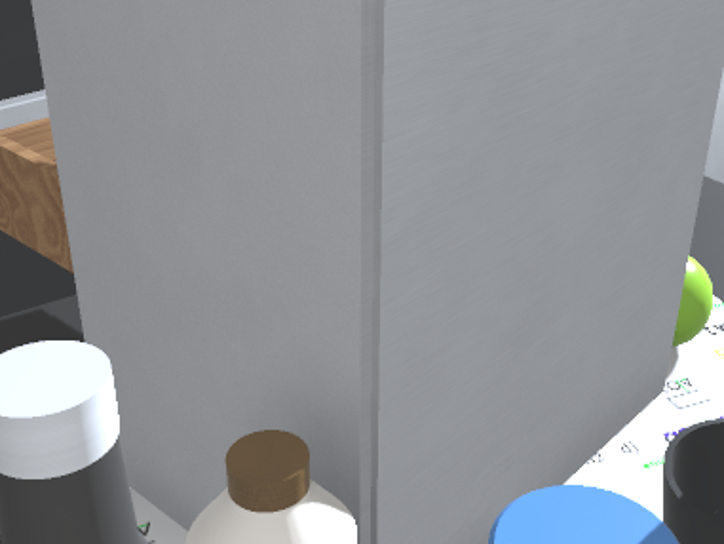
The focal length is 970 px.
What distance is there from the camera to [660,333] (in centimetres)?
56.6

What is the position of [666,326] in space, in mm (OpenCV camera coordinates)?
(182, 33, 569)

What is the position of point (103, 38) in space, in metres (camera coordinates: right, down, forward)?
(-0.103, -0.093, 0.393)

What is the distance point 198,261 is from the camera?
404mm

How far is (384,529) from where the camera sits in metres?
0.40

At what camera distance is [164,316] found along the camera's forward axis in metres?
0.44

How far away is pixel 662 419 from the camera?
22.84 inches

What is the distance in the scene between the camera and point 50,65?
1.412ft

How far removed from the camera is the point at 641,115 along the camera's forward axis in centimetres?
44.8

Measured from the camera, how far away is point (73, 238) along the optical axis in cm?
47.4

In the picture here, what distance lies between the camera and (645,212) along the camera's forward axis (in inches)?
19.25

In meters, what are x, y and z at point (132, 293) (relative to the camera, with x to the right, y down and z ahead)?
(-0.106, 0.010, 0.453)
